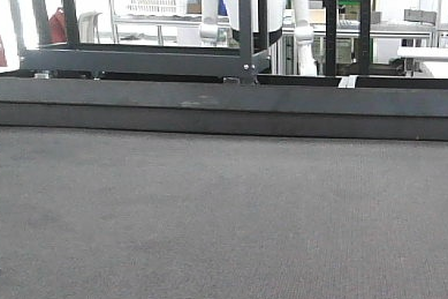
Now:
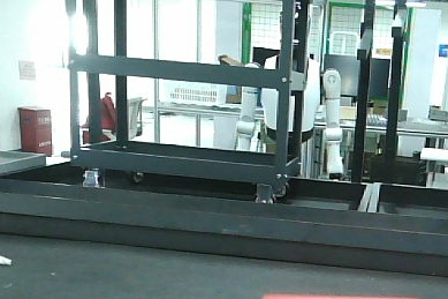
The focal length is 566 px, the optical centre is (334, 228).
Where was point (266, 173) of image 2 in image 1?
[232, 66]
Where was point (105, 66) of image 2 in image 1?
out of view
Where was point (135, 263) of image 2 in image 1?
[88, 143]
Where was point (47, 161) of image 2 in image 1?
out of view
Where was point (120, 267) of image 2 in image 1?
[71, 146]
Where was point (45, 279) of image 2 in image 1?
out of view
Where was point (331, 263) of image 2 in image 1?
[305, 135]
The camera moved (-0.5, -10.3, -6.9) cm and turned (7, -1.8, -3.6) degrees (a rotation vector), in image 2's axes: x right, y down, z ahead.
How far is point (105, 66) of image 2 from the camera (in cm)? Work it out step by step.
In image 1: out of view, so can't triangulate
Estimated depth ≈ 153.7 cm
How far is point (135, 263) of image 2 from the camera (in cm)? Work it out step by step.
In image 1: (88, 143)
Lens distortion: small
With the camera's turn undone = (88, 143) rotated by (-7, 1.8, 3.6) degrees = (115, 199)
Shift in y = 199 - 263 = -64 px
Pixels from centre = 199 - 228 = -29 px
Depth = (focal length * move down - pixels from centre * move ahead) / shift = (566 * (-10.3) - (-29) * (-6.9)) / (-64) = (-5829.8 - 200.1) / (-64) = -6029.9 / (-64) = 94.2 cm
